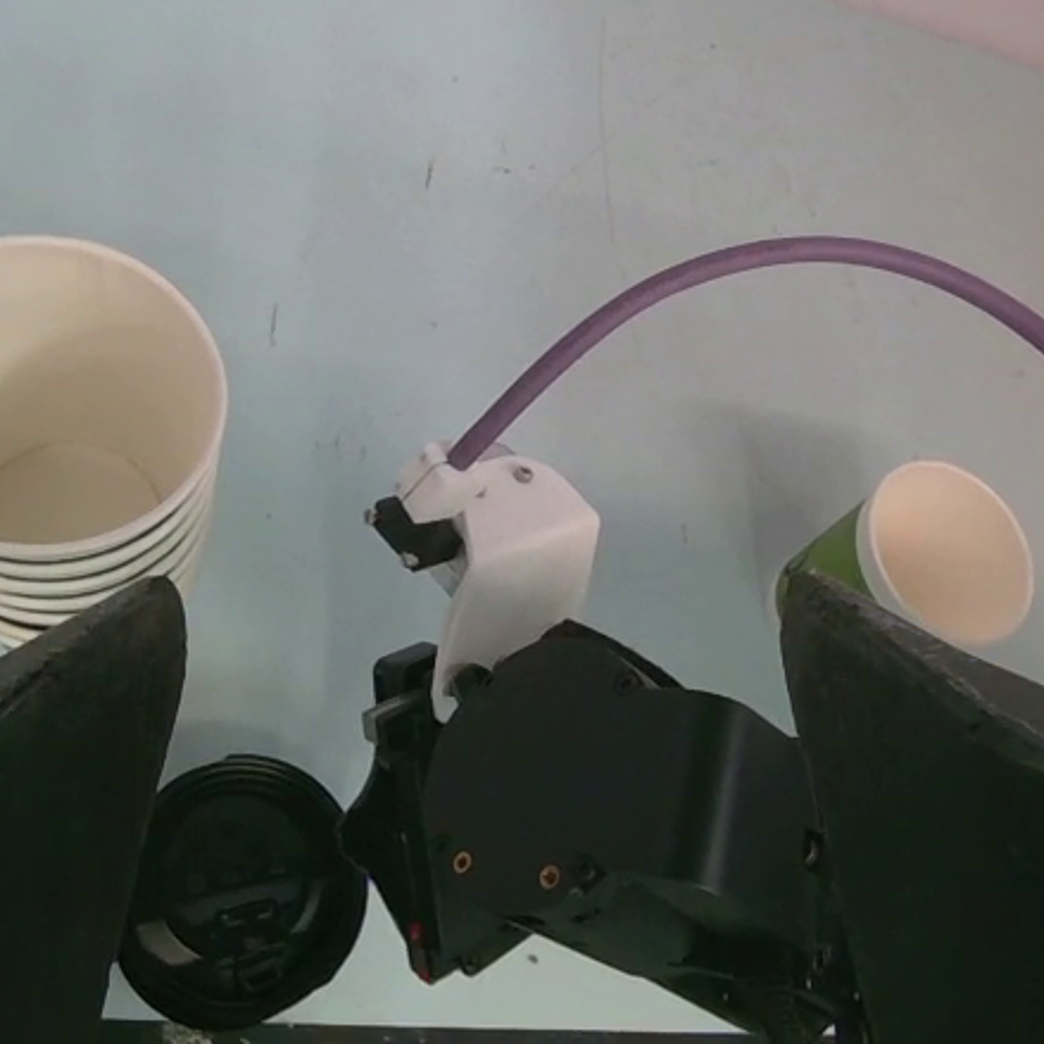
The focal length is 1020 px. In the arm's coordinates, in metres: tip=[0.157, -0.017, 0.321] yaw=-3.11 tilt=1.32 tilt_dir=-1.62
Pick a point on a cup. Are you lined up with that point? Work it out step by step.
Cup: pixel (926, 545)
Going straight down, the gripper lands at: (267, 815)
Gap right in the image ~ 0.310 m
Gap up in the image ~ 0.133 m
Image right, in the arm's axes = (cos(yaw), sin(yaw)) = (cos(-3.11), sin(-3.11)) = (-1.000, -0.032)
Image up, in the arm's axes = (-sin(yaw), cos(yaw)) = (0.032, -1.000)
Move = gap right * image right + gap up * image up = 0.310 * (-1.000, -0.032) + 0.133 * (0.032, -1.000) = (-0.306, -0.143) m
Goal = tip + move = (0.157, -0.017) + (-0.306, -0.143) = (-0.149, -0.160) m
Distance to move = sqrt((-0.306)**2 + (-0.143)**2) = 0.338 m
Lined up (within 0.02 m)? 0.338 >= 0.02, so no
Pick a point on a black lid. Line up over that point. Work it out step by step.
Black lid: pixel (253, 890)
Going straight down, the gripper lands at: (267, 815)
Gap right in the image ~ -0.003 m
Gap up in the image ~ -0.028 m
Image right, in the arm's axes = (cos(yaw), sin(yaw)) = (cos(-3.11), sin(-3.11)) = (-1.000, -0.032)
Image up, in the arm's axes = (-sin(yaw), cos(yaw)) = (0.032, -1.000)
Move = gap right * image right + gap up * image up = -0.003 * (-1.000, -0.032) + (-0.028) * (0.032, -1.000) = (0.002, 0.028) m
Goal = tip + move = (0.157, -0.017) + (0.002, 0.028) = (0.159, 0.011) m
Distance to move = sqrt(0.002**2 + 0.028**2) = 0.028 m
Lined up before the move (within 0.02 m)? 0.028 >= 0.02, so no
